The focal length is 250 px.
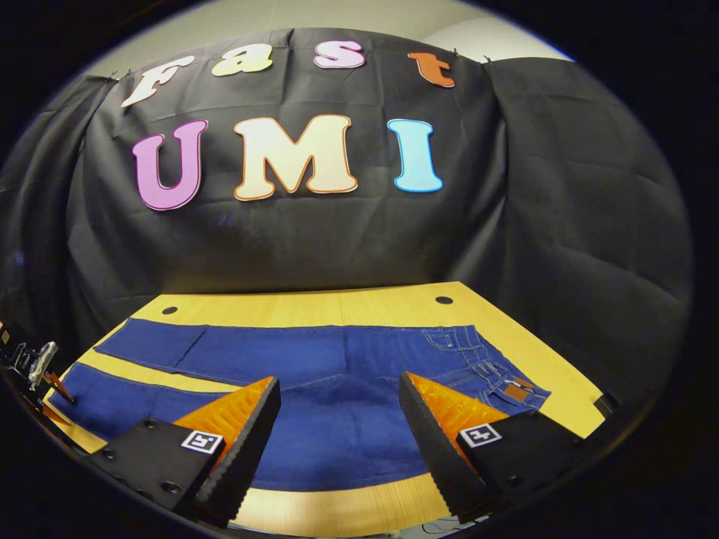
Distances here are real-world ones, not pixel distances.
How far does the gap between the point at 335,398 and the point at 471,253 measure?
2.707 feet

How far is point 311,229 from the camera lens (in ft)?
2.323

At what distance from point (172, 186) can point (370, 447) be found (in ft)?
2.854

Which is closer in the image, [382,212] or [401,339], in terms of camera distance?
[401,339]

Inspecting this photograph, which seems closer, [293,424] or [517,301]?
[293,424]

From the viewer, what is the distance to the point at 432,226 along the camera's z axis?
32.07 inches

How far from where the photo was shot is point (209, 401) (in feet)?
0.843

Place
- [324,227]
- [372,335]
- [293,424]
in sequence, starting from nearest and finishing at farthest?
[293,424]
[372,335]
[324,227]

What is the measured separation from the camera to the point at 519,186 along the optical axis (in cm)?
80.6

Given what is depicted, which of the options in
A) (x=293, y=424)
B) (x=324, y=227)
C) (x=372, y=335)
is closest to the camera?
(x=293, y=424)

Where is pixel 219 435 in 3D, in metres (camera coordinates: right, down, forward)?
(-0.057, 0.079, 0.063)

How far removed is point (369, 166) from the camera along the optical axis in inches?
28.04

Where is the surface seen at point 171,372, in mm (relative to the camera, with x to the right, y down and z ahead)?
(-362, 228, 316)

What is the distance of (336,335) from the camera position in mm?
500

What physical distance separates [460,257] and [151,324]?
1.090 meters

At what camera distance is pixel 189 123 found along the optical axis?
18.90 inches

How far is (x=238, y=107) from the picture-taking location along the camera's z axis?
526mm

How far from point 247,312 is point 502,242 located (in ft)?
3.362

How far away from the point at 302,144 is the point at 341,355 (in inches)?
26.19

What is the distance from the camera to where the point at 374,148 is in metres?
0.704

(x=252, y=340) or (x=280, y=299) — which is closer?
(x=252, y=340)

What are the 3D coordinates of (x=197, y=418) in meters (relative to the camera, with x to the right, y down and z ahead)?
(-0.075, 0.080, 0.072)

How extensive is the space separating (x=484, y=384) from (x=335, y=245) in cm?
59.2
